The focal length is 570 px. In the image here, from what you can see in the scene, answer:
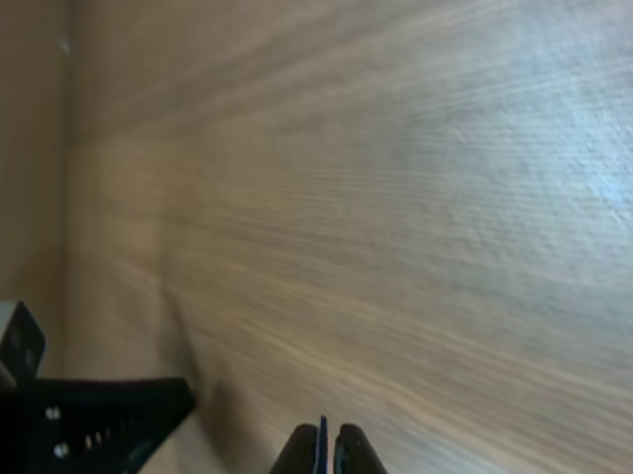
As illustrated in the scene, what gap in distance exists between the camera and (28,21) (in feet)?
1.713

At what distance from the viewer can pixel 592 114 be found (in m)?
0.133

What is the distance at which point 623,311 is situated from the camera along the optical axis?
127mm

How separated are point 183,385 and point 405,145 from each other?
173 millimetres

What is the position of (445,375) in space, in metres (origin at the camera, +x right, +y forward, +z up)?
(0.039, 0.170, -0.042)

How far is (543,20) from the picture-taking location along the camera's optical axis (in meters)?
0.143

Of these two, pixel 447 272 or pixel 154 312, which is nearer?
pixel 447 272

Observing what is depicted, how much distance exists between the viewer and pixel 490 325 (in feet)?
0.515

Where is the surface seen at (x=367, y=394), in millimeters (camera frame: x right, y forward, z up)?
(18, 199, -56)

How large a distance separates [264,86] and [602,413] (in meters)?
0.187

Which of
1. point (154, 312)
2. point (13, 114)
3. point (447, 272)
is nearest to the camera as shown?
point (447, 272)

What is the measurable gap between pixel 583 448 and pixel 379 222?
9.2 centimetres

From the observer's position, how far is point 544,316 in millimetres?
143

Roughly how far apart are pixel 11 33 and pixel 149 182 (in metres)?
0.267

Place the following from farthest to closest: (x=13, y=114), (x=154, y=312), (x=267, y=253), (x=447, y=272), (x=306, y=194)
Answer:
(x=13, y=114) > (x=154, y=312) > (x=267, y=253) > (x=306, y=194) > (x=447, y=272)

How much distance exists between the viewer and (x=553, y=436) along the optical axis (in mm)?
141

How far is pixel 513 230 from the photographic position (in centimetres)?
15.1

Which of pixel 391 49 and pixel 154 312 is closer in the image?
pixel 391 49

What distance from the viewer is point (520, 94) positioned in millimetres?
149

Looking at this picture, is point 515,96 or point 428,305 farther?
point 428,305

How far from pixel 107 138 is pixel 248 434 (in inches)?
10.86

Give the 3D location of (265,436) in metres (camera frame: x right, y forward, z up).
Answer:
(-0.023, 0.255, -0.090)

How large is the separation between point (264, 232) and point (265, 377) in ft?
0.213
